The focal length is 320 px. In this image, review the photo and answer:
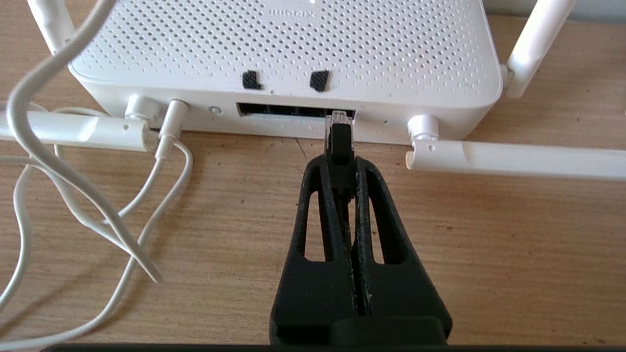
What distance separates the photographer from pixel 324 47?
142 mm

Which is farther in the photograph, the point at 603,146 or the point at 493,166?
the point at 603,146

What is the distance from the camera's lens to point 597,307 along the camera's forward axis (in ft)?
0.436

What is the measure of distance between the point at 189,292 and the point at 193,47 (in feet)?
0.351

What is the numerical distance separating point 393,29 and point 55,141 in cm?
15.9

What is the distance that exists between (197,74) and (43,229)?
0.098 metres

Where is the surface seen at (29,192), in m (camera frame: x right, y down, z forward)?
(-0.134, 0.006, 0.149)

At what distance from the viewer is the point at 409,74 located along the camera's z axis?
0.139m

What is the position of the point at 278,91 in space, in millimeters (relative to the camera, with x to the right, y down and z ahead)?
(-15, -37, 134)

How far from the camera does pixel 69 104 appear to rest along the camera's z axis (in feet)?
0.560

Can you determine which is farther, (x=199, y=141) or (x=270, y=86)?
(x=199, y=141)

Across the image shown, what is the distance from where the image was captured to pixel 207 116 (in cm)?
15.1

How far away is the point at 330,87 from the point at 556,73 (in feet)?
0.502

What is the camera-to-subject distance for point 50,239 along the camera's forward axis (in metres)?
0.139

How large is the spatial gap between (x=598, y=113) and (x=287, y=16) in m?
0.180

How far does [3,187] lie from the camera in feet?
0.491

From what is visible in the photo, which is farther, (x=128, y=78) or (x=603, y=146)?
(x=603, y=146)

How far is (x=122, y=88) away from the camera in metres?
0.138

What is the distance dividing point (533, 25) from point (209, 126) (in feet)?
0.511

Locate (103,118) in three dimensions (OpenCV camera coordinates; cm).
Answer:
(-9.1, -2.7, 13.7)

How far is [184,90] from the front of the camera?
13.6 cm
